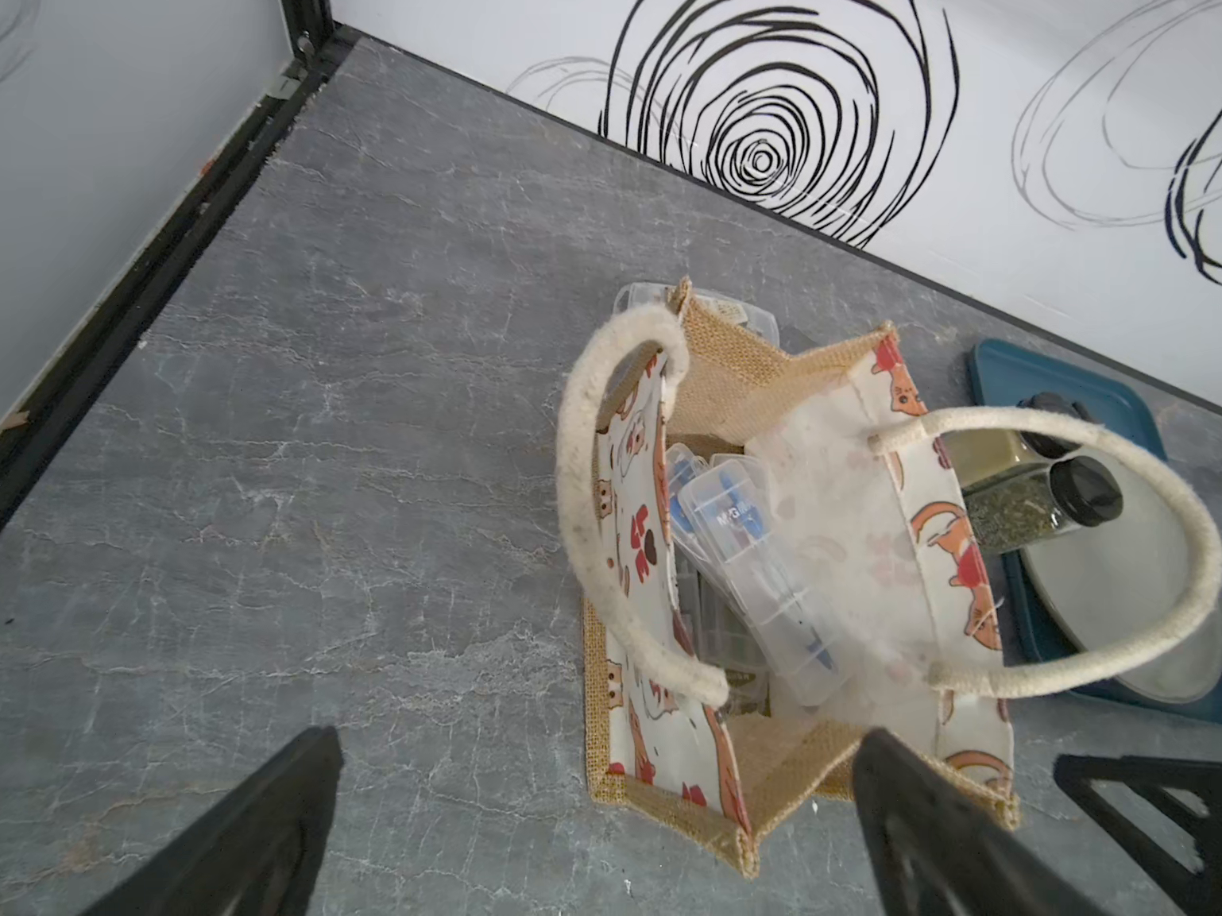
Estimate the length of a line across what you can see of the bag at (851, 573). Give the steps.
Physical span ≈ 21.0 cm
Edges: (717, 854), (929, 412)
Span in the image = √((929 − 717)² + (854 − 412)²) = 490 px
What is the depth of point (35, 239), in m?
0.316
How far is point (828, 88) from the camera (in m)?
0.468
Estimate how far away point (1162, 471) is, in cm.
23.6
